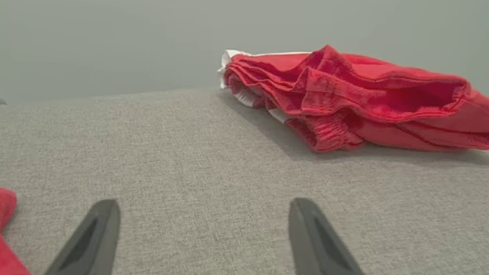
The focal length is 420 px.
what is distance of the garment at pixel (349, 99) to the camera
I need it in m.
0.239 meters
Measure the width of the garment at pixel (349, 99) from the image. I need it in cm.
5.1 centimeters
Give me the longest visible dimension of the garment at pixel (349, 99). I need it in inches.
6.7 inches
